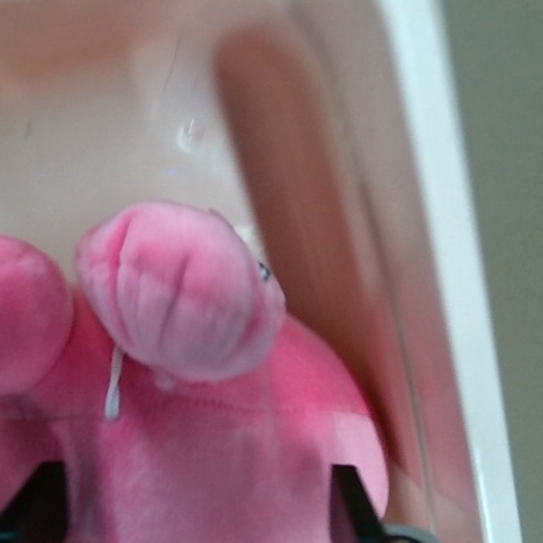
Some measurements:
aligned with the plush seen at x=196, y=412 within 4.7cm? Yes
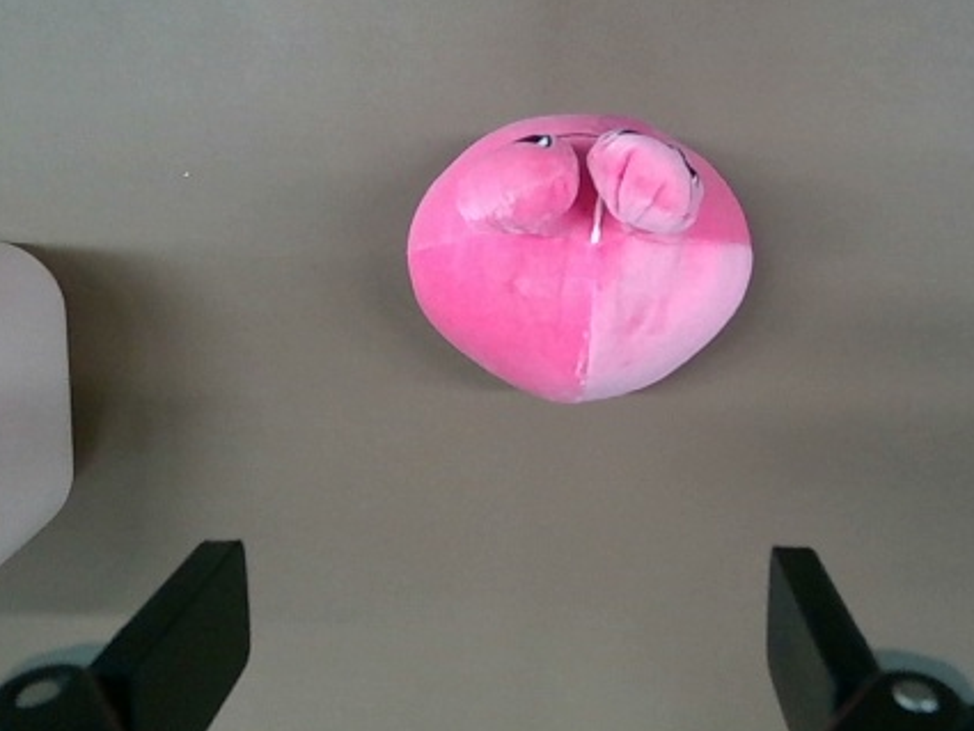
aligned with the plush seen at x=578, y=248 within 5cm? Yes
